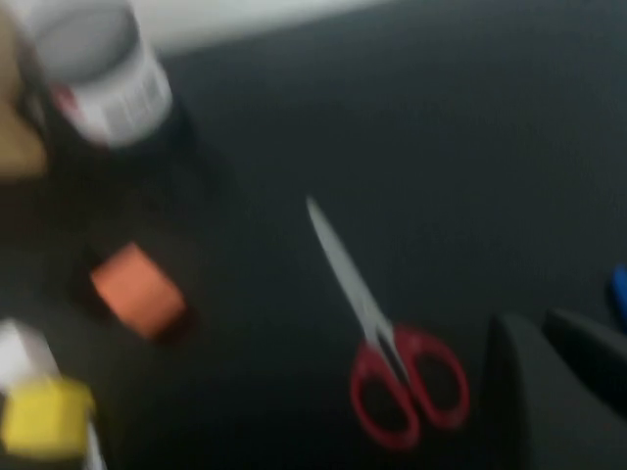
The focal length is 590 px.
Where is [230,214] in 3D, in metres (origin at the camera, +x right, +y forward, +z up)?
(-0.047, 0.367, 0.017)

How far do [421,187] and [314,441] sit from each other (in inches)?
6.06

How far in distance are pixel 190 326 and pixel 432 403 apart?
0.461ft

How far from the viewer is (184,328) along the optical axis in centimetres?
33.9

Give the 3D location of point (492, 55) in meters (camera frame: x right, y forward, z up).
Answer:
(0.121, 0.383, 0.120)

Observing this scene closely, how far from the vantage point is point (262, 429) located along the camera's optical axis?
304 mm

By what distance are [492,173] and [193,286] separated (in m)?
0.19

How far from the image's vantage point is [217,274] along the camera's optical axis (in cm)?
35.1

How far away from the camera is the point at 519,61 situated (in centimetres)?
37.7

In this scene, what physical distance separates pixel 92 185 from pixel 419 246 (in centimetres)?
22.5

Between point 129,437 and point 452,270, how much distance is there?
0.19 m

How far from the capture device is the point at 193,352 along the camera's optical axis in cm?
33.1

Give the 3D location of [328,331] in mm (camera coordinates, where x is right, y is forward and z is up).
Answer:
(13, 322, -49)

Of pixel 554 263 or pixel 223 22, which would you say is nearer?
pixel 554 263

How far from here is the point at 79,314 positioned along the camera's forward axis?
0.35 m

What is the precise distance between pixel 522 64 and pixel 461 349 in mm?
193

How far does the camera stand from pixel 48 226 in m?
0.39

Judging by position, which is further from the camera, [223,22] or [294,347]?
[223,22]

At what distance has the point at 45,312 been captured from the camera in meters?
0.36

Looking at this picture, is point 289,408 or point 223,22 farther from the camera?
point 223,22

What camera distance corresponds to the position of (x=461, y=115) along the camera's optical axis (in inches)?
14.35
